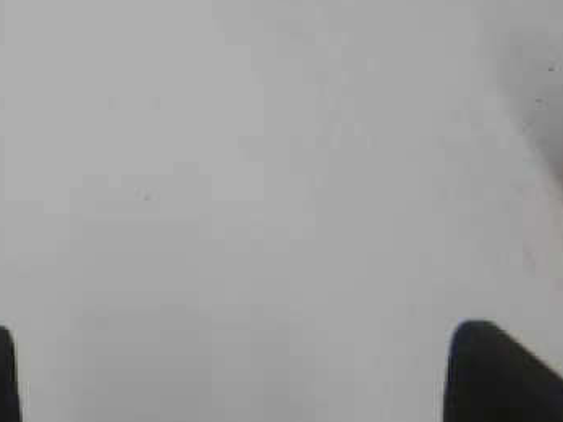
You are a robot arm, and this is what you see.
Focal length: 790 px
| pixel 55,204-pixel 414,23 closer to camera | pixel 55,204 |
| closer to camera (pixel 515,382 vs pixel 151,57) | pixel 515,382 |
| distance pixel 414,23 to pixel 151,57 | 203 millimetres |
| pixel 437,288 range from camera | 448 millimetres |
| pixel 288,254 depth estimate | 469 millimetres |
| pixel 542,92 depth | 545 millimetres |
